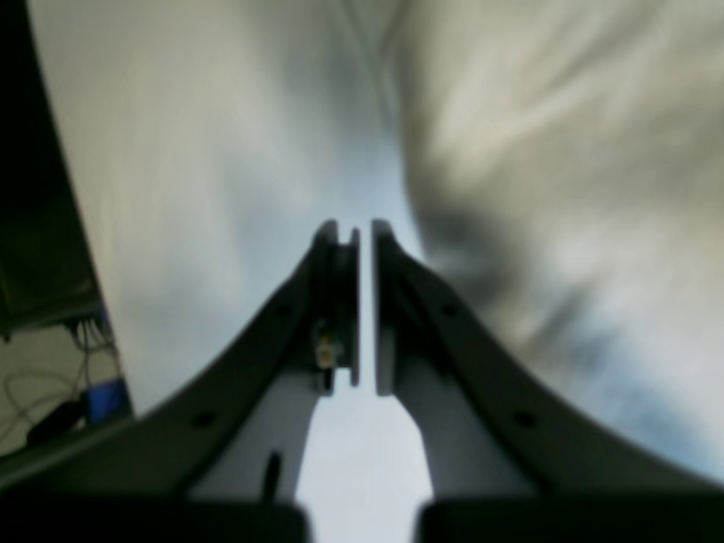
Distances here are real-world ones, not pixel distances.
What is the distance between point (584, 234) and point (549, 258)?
13mm

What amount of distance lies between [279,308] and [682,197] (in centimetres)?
12.6

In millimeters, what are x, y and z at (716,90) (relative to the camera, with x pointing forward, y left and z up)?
(122, -107, 55)

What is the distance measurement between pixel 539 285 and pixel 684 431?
66mm

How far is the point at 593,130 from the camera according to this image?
131 millimetres

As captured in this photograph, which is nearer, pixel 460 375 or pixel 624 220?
pixel 460 375

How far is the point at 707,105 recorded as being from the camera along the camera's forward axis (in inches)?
4.85

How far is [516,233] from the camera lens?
139 millimetres

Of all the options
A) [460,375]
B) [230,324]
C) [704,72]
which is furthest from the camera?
[230,324]

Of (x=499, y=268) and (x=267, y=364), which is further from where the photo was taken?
(x=499, y=268)

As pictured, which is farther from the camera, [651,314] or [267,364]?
[651,314]

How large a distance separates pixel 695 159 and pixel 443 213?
0.255 feet

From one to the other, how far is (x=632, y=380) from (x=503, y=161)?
0.084m

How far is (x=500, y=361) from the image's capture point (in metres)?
0.070

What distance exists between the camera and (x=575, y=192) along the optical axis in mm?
133

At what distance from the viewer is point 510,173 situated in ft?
0.454

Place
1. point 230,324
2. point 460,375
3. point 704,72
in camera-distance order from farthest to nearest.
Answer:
point 230,324 > point 704,72 > point 460,375

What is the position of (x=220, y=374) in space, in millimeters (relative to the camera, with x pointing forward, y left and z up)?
(67, 23, -17)

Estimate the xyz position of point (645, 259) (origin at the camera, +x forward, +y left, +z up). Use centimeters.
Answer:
(12.9, -9.0, 0.4)

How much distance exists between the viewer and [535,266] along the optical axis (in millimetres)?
139

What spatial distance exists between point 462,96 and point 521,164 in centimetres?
3.1

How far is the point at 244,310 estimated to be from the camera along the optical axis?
170 mm

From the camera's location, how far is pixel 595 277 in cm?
13.4
